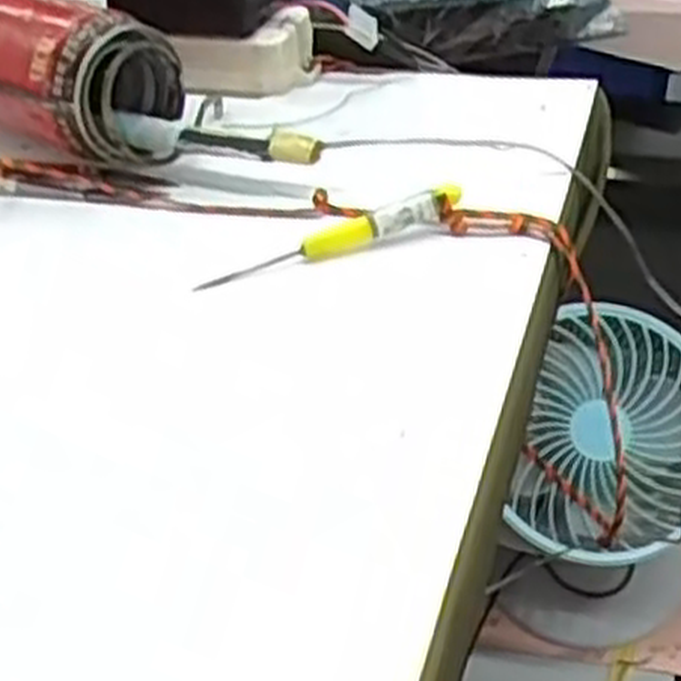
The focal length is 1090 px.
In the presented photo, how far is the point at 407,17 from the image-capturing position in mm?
602

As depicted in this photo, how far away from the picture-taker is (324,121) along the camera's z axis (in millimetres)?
521

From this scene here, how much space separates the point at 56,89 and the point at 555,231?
0.21 m

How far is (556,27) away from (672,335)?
23.7 centimetres

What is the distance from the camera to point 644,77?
154.6 cm

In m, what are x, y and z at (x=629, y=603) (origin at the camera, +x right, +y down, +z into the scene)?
(0.224, 0.204, 0.830)

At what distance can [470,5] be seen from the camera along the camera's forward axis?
61.7 centimetres

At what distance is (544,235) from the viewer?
1.398 ft

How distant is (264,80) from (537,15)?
0.19 meters

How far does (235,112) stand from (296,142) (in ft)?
0.32

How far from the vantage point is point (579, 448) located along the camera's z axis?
74.6 centimetres

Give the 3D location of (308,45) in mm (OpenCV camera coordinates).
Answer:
(-16, -150, 560)

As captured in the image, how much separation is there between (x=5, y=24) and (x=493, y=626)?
0.56 m

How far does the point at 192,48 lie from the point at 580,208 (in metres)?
0.20

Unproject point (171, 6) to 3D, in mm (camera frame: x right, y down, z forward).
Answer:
(-80, -158, 526)

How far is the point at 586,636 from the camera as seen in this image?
810 mm

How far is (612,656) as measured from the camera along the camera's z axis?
800 mm
